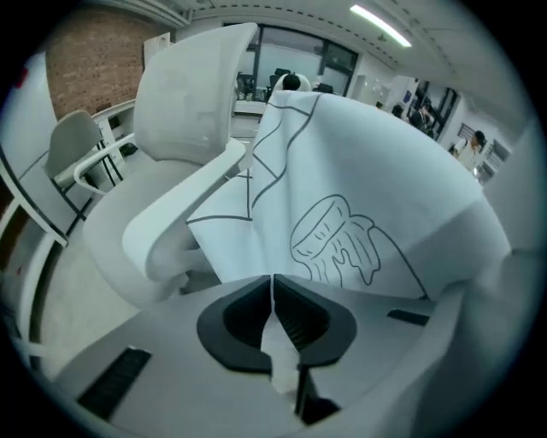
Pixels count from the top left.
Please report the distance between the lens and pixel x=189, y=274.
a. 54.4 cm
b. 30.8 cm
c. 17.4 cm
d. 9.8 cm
a. 54.4 cm
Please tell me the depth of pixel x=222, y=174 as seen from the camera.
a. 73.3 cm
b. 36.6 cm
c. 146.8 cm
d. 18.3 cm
d. 18.3 cm
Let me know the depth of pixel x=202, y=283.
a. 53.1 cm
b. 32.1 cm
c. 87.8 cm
a. 53.1 cm
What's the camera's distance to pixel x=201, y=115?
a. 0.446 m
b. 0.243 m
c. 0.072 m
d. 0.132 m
b. 0.243 m
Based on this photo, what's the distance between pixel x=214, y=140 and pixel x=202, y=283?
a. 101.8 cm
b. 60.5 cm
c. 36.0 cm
b. 60.5 cm
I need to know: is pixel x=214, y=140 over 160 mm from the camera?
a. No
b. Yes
b. Yes
